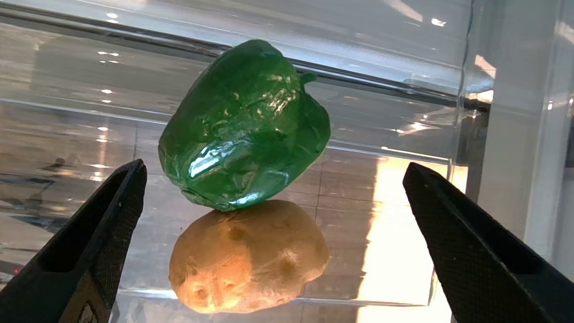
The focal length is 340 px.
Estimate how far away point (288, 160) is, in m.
0.17
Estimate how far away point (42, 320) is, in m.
0.06
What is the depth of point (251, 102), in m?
0.15
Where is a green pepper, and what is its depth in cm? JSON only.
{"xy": [244, 137], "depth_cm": 15.9}
